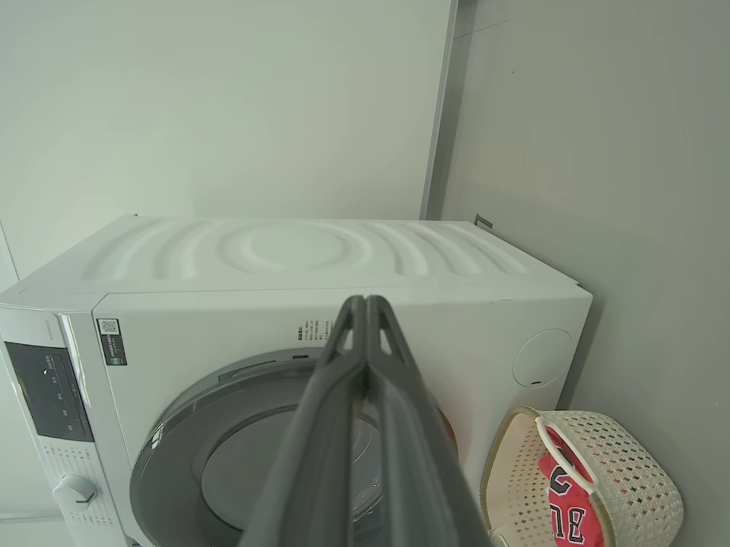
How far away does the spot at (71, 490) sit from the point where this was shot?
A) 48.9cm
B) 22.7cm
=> A
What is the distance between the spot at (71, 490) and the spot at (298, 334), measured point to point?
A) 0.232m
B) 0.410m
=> B
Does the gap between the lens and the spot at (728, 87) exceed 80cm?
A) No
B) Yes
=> A
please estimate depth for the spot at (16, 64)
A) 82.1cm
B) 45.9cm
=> A
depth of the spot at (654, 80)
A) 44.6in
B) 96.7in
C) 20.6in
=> C
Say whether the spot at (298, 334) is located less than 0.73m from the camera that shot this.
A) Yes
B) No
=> A
